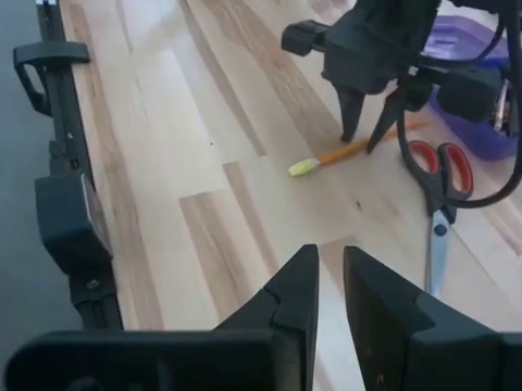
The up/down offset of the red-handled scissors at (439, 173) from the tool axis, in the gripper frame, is 4 centimetres down.
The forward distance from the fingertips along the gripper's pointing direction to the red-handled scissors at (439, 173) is 24 centimetres.
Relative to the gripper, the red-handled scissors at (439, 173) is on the right.
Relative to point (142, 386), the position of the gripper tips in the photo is higher.
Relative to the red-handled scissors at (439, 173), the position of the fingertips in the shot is lower.
